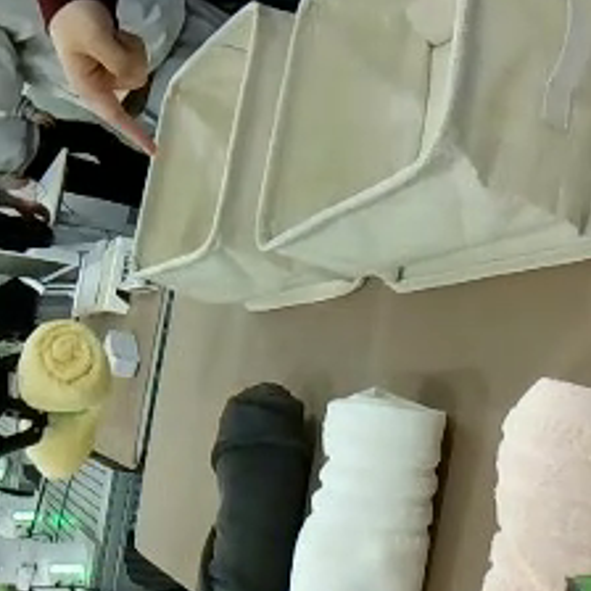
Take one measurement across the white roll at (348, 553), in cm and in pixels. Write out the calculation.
True size ≈ 8.1 cm
Edge pixels: (299, 543), (423, 569)
Size in the image = sqrt((423 - 299)^2 + (569 - 543)^2) = 127 px
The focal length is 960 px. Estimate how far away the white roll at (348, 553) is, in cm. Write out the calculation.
Depth = focal length * true size / size in the image = 960 * 8.1 / 127 = 61.2 cm
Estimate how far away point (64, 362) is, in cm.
89.7
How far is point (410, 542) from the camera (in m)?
0.597
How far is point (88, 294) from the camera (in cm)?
277.7
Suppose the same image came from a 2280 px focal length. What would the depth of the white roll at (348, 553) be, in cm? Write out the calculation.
Depth = focal length * true size / size in the image = 2280 * 8.1 / 127 = 145.4 cm
